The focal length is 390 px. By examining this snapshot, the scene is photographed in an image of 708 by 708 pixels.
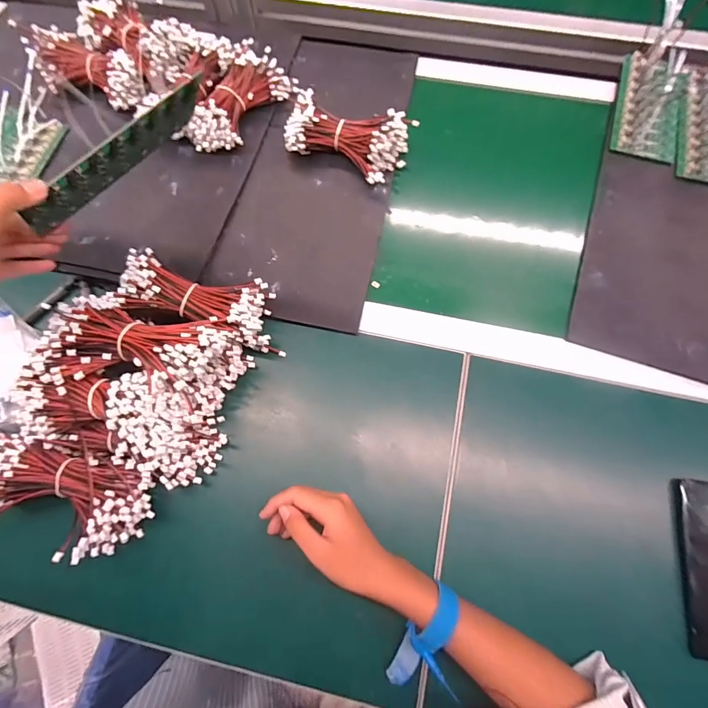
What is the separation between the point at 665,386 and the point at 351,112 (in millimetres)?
529

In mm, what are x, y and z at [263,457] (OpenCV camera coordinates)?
(-100, 113, 424)

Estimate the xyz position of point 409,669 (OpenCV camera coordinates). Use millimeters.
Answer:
(48, 273, 334)

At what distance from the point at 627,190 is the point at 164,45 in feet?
2.113

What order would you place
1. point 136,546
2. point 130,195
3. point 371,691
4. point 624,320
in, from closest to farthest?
point 371,691 < point 136,546 < point 624,320 < point 130,195

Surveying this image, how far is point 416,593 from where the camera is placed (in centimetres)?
33.0

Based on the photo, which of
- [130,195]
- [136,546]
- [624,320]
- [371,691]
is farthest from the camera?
[130,195]

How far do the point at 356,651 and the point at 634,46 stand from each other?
2.754 ft

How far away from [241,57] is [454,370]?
0.512 meters

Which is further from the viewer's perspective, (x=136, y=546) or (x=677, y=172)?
(x=677, y=172)

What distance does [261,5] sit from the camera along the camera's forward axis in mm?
678

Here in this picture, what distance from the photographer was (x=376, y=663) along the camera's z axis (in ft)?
1.135

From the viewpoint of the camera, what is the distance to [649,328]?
44.2 cm

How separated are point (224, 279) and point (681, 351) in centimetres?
53.1

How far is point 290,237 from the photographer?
0.499m

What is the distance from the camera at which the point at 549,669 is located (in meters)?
0.316

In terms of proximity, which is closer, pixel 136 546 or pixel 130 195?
pixel 136 546

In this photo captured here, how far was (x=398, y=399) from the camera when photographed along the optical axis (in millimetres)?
443

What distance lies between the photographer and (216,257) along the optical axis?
1.558 feet

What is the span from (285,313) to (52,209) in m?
0.230

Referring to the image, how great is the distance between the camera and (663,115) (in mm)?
533

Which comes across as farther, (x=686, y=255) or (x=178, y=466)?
(x=686, y=255)

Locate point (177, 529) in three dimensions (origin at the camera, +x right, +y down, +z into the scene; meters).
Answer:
(-0.178, 0.177, 0.391)
